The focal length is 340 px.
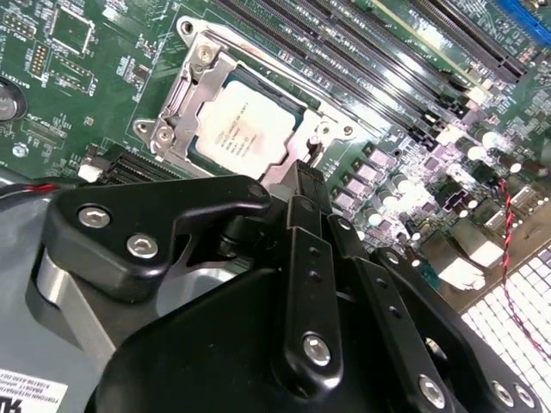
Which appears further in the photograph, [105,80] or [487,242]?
[487,242]

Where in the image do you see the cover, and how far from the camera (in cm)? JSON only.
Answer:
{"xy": [172, 108], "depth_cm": 16.9}

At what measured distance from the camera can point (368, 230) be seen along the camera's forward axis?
217 mm

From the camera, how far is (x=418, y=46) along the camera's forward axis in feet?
0.530

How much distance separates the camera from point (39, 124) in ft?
0.585

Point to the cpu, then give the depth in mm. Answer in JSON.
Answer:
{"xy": [241, 129], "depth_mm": 174}

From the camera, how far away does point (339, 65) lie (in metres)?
0.165

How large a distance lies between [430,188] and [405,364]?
0.155m

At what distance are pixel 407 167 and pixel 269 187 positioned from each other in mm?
101

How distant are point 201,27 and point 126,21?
34mm

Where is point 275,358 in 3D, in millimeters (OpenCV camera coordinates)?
(0, 29, 63)

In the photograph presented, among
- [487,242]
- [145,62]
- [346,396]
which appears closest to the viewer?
[346,396]

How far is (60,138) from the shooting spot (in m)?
0.182

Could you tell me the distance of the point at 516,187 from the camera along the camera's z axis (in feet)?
0.635

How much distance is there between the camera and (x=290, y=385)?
0.199 feet

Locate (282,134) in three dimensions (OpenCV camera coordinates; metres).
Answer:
(0.004, -0.036, 0.175)

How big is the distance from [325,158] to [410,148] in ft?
0.156

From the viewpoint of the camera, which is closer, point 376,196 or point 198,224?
point 198,224

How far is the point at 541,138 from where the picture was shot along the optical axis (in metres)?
0.188
